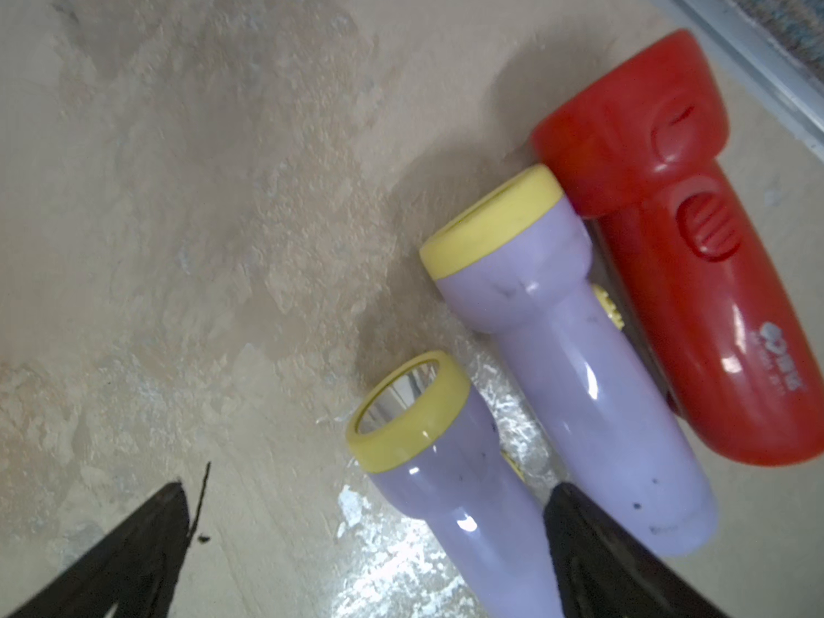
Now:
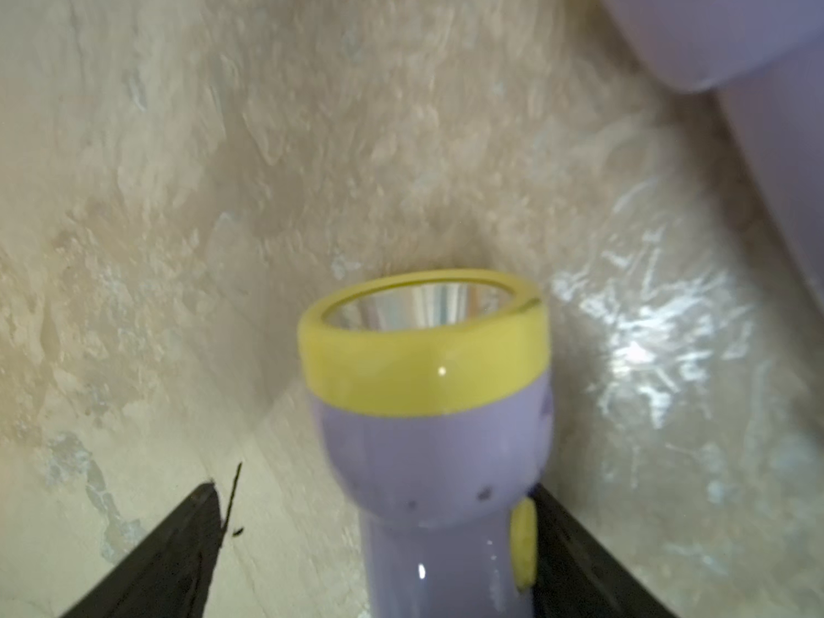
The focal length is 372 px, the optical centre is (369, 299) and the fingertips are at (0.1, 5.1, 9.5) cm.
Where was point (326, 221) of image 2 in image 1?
[321, 348]
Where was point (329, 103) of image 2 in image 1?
[324, 278]
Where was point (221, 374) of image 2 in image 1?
[239, 457]
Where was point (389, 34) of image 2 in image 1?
[360, 244]
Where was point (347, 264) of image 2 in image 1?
[335, 375]
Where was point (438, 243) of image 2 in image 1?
[393, 360]
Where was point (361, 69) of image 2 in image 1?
[344, 261]
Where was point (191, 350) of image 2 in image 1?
[214, 440]
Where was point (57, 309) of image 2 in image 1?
[93, 416]
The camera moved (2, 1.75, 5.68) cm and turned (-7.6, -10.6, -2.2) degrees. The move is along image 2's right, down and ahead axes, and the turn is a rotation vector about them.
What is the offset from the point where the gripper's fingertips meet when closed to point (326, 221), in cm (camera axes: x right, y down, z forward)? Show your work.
In image 1: (321, 348)
Lens distortion: small, but non-square pixels can throw off triangulation
Estimated depth ≈ 9.8 cm
Right of the camera ≈ -1.1 cm
Down from the camera ≈ -1.9 cm
From the fingertips = (right, down, depth) - fingertips = (-1.1, -1.9, 9.8) - (0.1, 5.1, 9.5) = (-1.2, -7.0, 0.3) cm
Between the fingers? no
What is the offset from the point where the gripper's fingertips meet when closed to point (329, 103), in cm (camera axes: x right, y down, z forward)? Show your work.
In image 1: (324, 278)
Lens distortion: small, but non-square pixels can throw off triangulation
Estimated depth ≈ 9.2 cm
Right of the camera ≈ -1.0 cm
Down from the camera ≈ -4.5 cm
From the fingertips = (right, down, depth) - fingertips = (-1.0, -4.5, 9.2) - (0.1, 5.1, 9.5) = (-1.1, -9.6, -0.3) cm
Between the fingers? no
